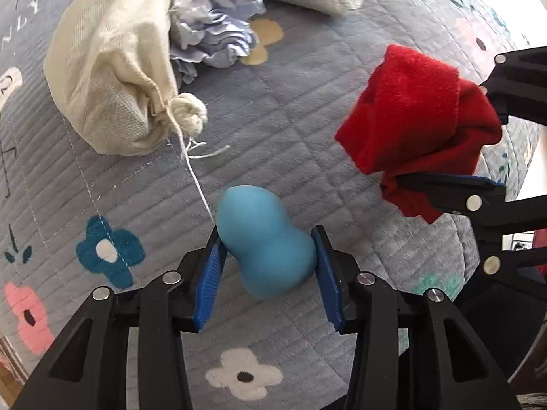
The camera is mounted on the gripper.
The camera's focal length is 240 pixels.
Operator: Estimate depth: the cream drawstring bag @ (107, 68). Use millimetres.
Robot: 86 millimetres
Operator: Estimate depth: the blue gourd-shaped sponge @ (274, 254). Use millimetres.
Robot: 98 millimetres
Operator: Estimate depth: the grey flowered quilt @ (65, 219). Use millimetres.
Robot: 135 millimetres
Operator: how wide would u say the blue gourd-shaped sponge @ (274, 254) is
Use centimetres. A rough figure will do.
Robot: 3 centimetres
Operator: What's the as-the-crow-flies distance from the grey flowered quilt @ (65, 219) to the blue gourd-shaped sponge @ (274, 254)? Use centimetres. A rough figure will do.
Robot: 16 centimetres
